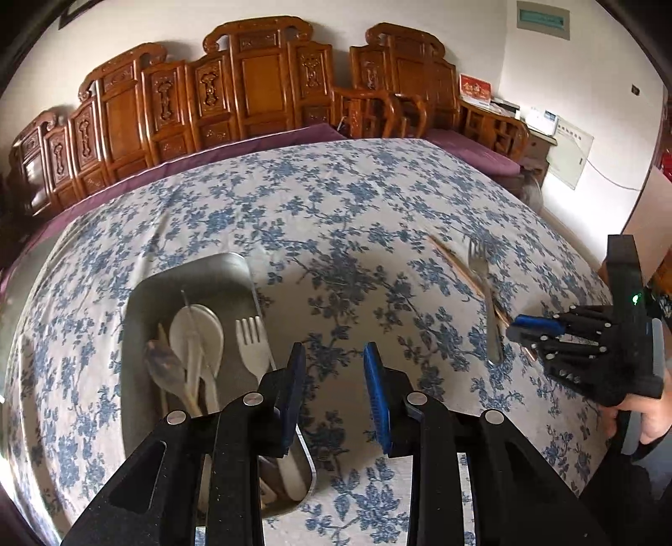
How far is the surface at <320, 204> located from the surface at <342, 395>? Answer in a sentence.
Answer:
From the surface at <320, 204> to the surface at <342, 395> it is 27.8cm.
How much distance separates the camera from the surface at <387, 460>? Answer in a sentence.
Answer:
Measured from the camera, the surface at <387, 460> is 15.5cm away.
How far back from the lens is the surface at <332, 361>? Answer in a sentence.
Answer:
The camera sees the surface at <332, 361> at a depth of 21.0cm.
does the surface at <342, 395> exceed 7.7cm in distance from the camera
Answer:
Yep.
